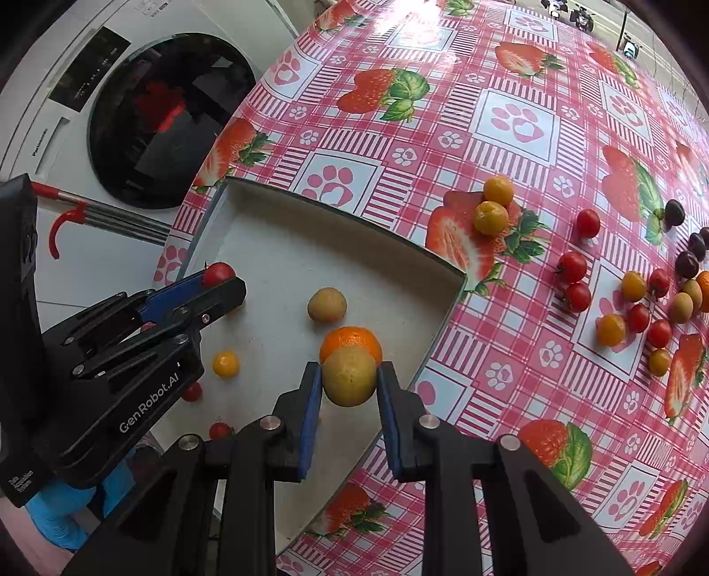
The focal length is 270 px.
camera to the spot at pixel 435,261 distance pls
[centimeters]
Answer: Looks like 15.3 centimeters.
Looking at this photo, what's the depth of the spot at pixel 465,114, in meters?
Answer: It's about 0.180 meters away.
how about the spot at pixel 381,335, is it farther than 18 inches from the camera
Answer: No.
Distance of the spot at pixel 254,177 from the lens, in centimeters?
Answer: Somewhere near 24.1 centimeters.
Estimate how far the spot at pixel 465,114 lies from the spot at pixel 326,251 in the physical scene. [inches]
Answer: It comes to 6.8 inches.
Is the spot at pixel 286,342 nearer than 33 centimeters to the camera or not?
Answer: Yes.
